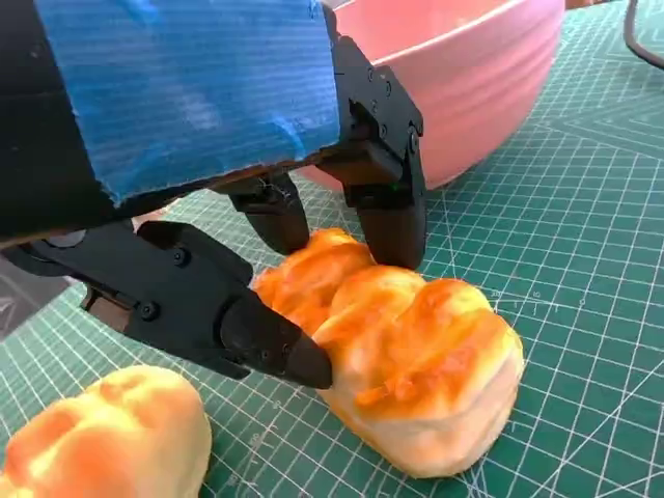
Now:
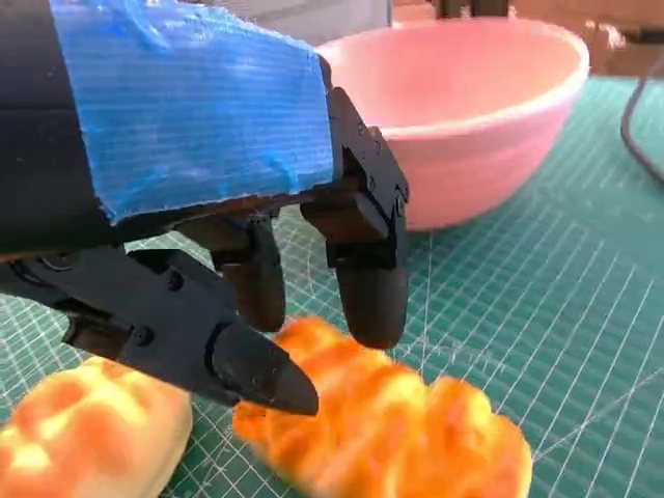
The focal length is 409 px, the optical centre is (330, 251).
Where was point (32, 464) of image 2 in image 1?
out of view
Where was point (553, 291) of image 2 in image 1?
[593, 213]
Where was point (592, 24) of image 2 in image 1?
out of view
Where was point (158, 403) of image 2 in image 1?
[164, 417]
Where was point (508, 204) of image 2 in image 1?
[520, 143]
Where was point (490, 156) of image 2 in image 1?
[486, 71]
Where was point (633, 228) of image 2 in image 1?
out of view
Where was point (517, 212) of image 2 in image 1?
[531, 147]
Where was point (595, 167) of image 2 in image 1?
[606, 85]
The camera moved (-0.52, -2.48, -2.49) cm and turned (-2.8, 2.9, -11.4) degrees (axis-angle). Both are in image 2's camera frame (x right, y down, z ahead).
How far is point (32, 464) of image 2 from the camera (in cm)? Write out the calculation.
Match in image 1: out of view, so can't triangulate
Depth ≈ 14.3 cm
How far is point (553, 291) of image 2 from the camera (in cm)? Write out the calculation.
Match in image 1: (593, 213)
Lens distortion: small
With the camera's turn undone = (593, 213) rotated by (2.8, -2.9, 11.4) degrees = (570, 244)
Parallax in y = 244 - 291 = -47 px
Pixels from centre = 244 - 251 = -7 px
Depth = (focal length × move down - pixels from centre × move ahead) / parallax = (409 × (-2.48) - (-7) × (-2.49)) / (-47) = (-1014.32 - 17.43) / (-47) = -1031.75 / (-47) = 22.0 cm
